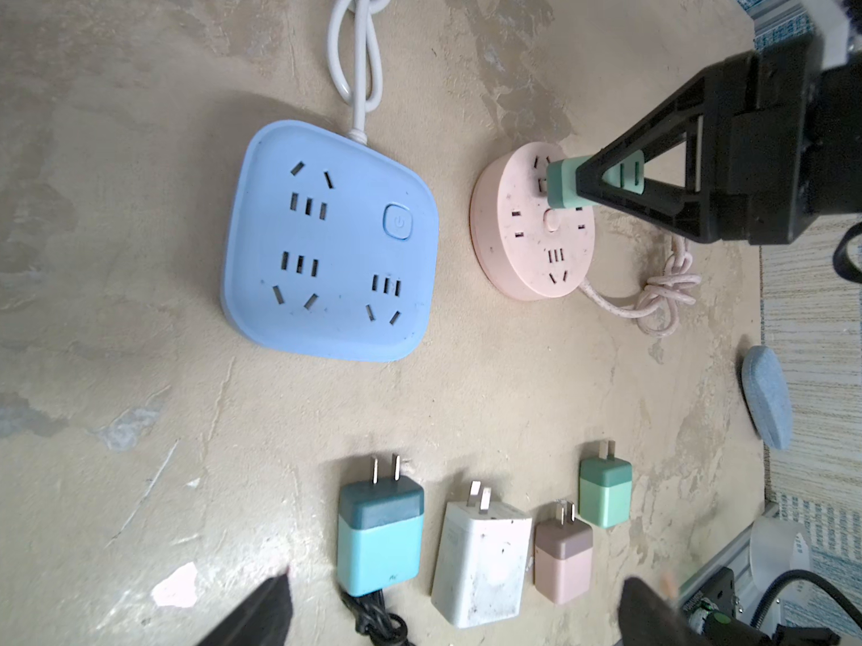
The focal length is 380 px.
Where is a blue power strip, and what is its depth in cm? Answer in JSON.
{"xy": [333, 241], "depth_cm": 16.7}
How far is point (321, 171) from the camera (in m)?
0.16
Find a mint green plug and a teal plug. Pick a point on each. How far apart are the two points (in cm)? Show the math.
Mint green plug: pixel (560, 186), depth ≈ 24.9 cm
Teal plug: pixel (380, 533), depth ≈ 19.7 cm
Offset in the image plane ≈ 21.6 cm
Depth offset = 24.9 − 19.7 = 5.2 cm
Total distance = √(offset in the image plane² + depth offset²) = √(21.6² + 5.2²) = 22.2 cm
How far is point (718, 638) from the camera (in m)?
0.38
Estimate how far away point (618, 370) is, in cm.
35.5
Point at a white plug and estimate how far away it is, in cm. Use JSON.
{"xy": [481, 560], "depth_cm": 22.8}
